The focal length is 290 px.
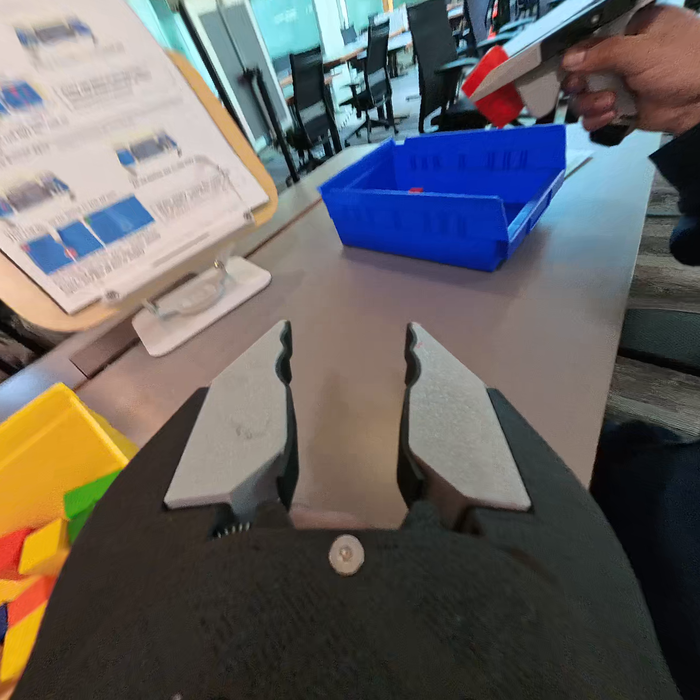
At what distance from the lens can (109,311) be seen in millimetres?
339

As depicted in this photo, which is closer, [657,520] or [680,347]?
[657,520]

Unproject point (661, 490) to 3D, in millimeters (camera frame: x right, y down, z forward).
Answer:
(245, 110, 231)

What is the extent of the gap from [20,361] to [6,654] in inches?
110.05

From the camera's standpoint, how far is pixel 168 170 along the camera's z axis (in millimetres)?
368

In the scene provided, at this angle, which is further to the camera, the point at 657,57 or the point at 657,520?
the point at 657,57

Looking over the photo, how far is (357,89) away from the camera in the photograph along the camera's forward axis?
3529 millimetres

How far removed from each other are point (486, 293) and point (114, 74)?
20.06 inches

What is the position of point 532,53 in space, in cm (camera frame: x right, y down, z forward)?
(16.1, -26.2, 26.0)

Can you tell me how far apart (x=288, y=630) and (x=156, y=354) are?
483 mm

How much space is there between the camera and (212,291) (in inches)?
19.94

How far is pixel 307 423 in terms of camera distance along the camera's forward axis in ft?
0.98

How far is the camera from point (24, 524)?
0.27 m

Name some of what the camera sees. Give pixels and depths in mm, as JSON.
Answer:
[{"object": "stand", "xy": [113, 159], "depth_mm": 342}, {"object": "red block", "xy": [502, 109], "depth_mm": 310}, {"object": "yellow box", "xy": [49, 447], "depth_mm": 271}, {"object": "blue box", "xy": [435, 223], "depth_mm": 373}, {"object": "grey table", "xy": [378, 303], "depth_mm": 398}]

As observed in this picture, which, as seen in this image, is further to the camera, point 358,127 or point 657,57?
point 358,127

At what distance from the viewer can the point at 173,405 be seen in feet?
1.19

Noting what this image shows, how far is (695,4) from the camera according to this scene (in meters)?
2.46

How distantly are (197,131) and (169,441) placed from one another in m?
0.47
